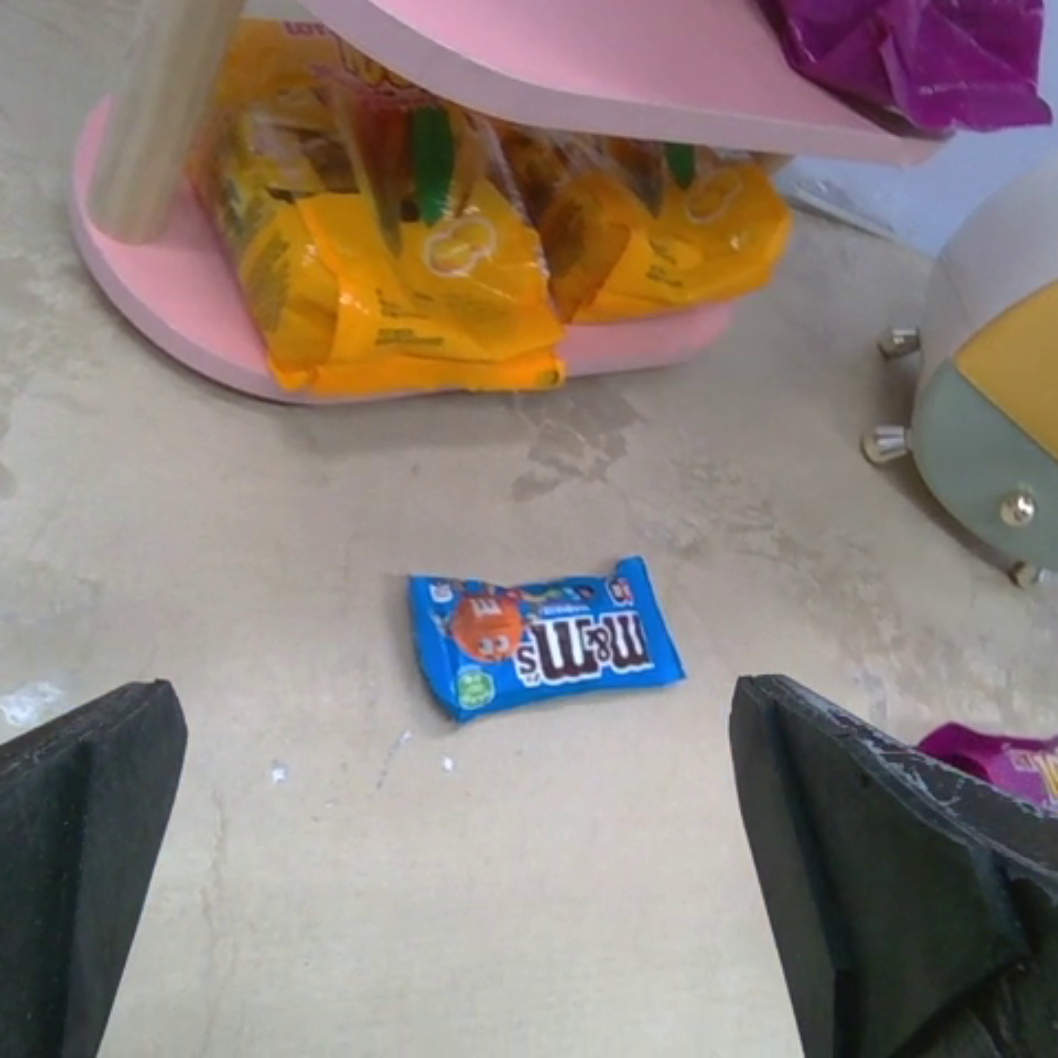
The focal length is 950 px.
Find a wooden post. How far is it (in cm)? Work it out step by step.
Location: (159, 89)
Endpoints: (116, 97), (197, 126)
Apparent span = √((197 - 116)² + (126 - 97)²) = 86 px
True span ≈ 2.8 cm
Depth = focal length × true span / apparent span = 950 × 2.8 / 86 = 30.9 cm
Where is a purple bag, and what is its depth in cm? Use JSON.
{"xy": [931, 56], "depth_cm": 38.3}
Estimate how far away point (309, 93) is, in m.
0.37
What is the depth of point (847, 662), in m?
0.54
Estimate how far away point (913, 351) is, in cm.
74.8
